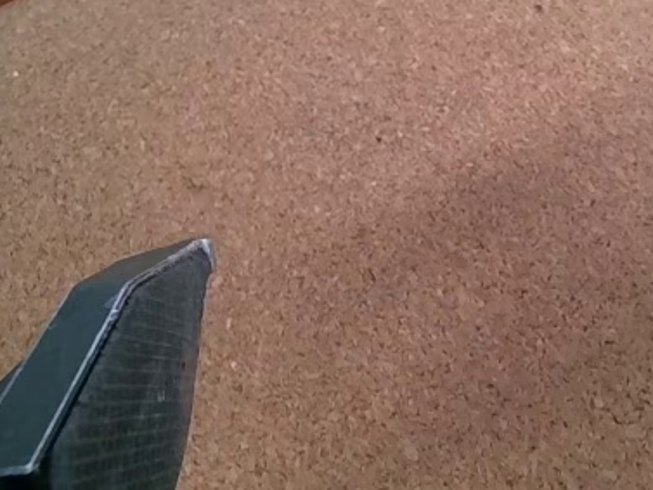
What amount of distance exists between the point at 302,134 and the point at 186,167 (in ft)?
0.126

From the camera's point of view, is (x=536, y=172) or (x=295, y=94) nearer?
(x=536, y=172)

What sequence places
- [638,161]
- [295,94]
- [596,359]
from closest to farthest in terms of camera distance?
[596,359], [638,161], [295,94]

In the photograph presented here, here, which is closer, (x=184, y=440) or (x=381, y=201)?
(x=184, y=440)

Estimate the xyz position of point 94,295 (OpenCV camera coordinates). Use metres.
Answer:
(-0.025, 0.005, 0.077)

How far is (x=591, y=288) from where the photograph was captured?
0.181m

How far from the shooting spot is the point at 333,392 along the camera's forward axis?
0.591ft

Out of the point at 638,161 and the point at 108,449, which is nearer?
the point at 108,449

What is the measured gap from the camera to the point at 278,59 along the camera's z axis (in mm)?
237

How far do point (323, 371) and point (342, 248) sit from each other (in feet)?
0.121

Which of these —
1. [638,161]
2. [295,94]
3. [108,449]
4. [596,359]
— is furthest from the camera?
[295,94]

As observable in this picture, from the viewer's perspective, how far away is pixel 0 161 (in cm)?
23.4

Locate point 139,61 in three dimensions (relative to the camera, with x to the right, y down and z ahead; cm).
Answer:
(-6.6, -6.5, 24.6)

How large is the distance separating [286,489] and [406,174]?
0.096 metres

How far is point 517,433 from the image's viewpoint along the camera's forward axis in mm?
167

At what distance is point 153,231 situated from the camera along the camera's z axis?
21.2cm

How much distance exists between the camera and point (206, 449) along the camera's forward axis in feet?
0.587

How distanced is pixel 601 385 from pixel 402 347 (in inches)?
2.06

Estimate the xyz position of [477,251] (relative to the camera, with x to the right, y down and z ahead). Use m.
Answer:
(0.043, 0.002, 0.192)

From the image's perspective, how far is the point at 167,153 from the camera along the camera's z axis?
0.225m

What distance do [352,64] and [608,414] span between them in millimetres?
138

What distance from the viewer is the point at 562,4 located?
0.231 metres

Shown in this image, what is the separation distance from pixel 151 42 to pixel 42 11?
0.050 meters
